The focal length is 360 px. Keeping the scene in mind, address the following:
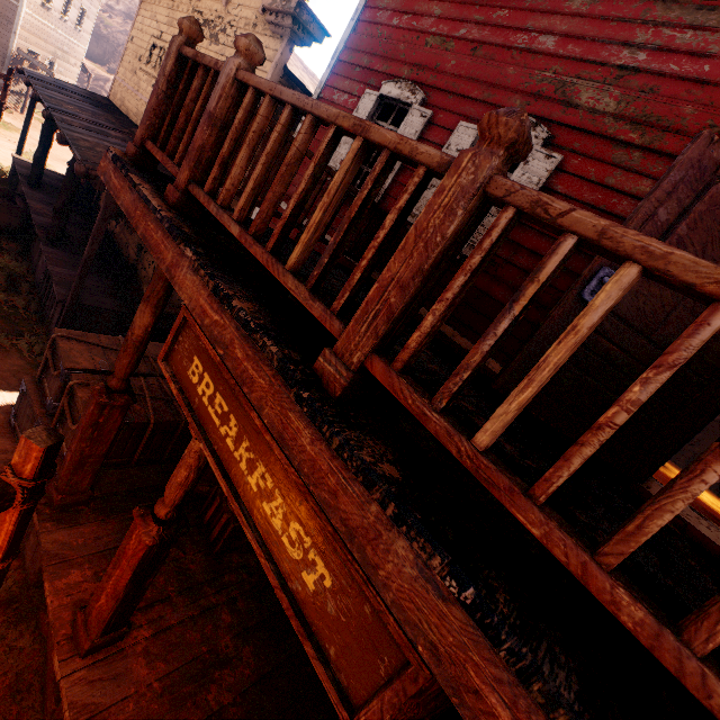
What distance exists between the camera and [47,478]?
2285 mm

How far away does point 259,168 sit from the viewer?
193 centimetres

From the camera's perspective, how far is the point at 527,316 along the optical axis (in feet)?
13.1

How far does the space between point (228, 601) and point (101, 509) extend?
1927mm

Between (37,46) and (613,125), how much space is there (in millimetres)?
32291

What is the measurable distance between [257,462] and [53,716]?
12.8 feet

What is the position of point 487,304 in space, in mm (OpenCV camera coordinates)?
(1510, -659, 4258)

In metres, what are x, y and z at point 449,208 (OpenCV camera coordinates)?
(0.30, -0.50, 1.20)

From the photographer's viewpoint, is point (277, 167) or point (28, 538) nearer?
point (277, 167)

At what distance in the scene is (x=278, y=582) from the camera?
52.8 inches

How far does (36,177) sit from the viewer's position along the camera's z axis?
1105cm

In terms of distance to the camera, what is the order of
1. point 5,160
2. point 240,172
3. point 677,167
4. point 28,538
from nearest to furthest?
1. point 240,172
2. point 677,167
3. point 28,538
4. point 5,160

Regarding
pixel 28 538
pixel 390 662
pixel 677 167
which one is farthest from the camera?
pixel 28 538

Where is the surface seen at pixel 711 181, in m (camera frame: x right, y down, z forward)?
(2.41, -1.22, 2.46)

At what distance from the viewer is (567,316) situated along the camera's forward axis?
2.79 meters

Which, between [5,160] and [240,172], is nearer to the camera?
[240,172]

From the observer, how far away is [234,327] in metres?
1.63

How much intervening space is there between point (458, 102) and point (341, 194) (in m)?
4.37

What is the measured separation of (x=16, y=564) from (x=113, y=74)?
174ft

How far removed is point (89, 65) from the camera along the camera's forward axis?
36375 mm

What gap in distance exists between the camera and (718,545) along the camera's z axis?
2934mm

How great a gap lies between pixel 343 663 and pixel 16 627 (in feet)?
15.9

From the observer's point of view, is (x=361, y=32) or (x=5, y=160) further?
(x=5, y=160)
